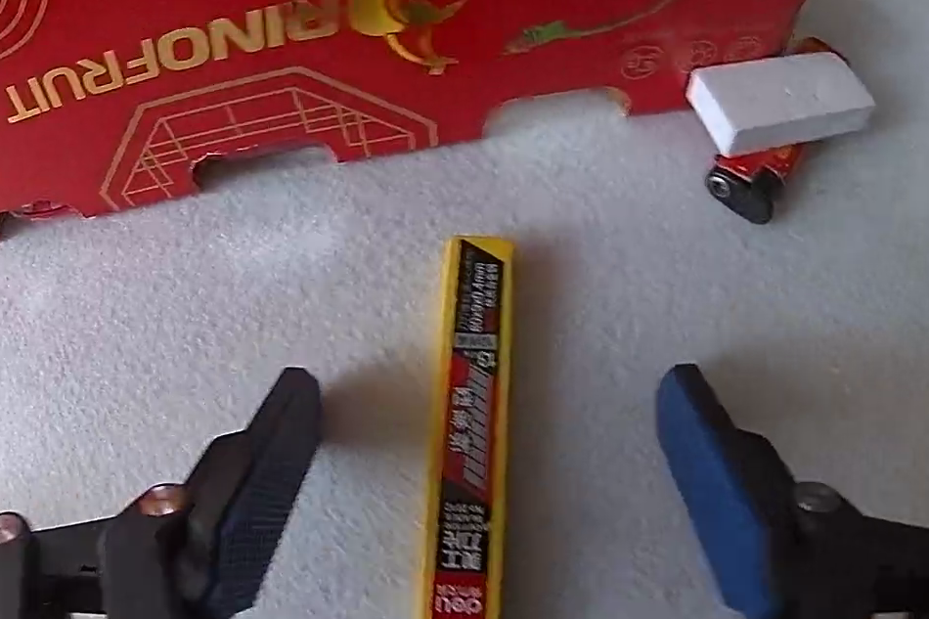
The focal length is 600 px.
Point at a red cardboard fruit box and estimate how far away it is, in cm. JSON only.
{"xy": [308, 69], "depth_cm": 12.4}
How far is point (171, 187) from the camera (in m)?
0.146
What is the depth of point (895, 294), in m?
0.133
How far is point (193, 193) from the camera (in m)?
0.151
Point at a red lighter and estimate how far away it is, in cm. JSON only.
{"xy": [758, 167], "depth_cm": 14.2}
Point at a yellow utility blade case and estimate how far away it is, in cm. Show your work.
Location: (469, 470)
Endpoints: (432, 479), (507, 482)
Size in the image = sqrt((507 - 432)^2 + (482 - 479)^2) = 75 px
Physical size ≈ 1.4 cm
Depth = focal length * physical size / size in the image = 600 * 1.4 / 75 = 11.2 cm
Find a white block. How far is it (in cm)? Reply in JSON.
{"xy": [782, 99], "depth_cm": 14.2}
